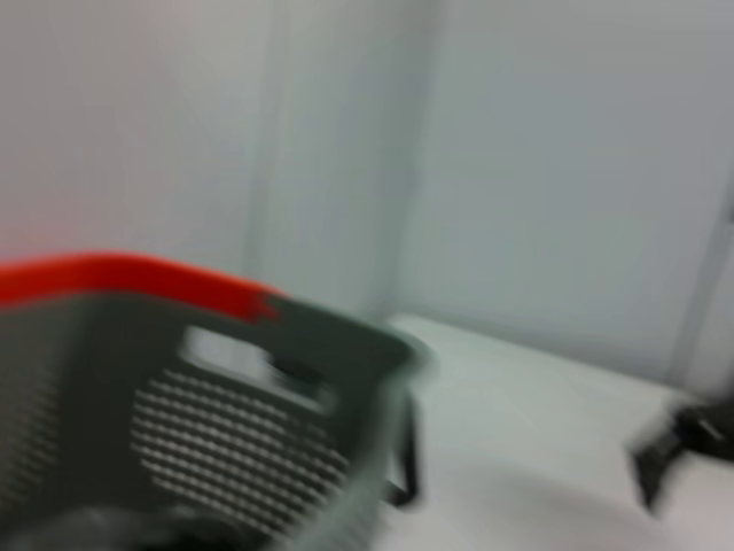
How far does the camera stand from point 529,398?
759mm

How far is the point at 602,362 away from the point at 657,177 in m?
0.249

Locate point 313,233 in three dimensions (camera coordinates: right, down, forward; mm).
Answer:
(-49, -50, 748)

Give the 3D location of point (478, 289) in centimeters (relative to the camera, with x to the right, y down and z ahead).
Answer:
(16.5, 1.3, 96.8)

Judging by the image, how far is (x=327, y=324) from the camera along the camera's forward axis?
1.296ft

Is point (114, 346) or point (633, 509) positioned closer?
point (114, 346)

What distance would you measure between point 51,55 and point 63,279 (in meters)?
0.133

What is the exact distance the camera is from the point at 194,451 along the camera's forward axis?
46.2 centimetres

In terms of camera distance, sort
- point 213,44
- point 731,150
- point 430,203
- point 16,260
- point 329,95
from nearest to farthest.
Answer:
point 16,260 < point 213,44 < point 329,95 < point 731,150 < point 430,203

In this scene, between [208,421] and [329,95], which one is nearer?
[208,421]

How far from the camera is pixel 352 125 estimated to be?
29.75 inches

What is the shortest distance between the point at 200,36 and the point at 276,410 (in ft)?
0.915

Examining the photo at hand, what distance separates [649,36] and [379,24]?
0.315 m

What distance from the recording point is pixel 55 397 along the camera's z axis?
1.484 ft

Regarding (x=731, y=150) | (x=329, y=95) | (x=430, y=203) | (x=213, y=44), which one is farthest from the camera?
(x=430, y=203)

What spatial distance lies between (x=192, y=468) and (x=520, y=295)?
59.2 cm

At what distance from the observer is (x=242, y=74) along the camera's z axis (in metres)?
0.567

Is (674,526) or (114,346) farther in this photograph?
(674,526)

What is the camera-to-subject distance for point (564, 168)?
0.881m

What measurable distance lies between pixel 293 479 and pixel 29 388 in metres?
0.172

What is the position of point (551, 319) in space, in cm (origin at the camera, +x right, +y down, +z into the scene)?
(25.6, 5.3, 93.8)

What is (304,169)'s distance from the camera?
694mm

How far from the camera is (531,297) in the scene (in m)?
0.942
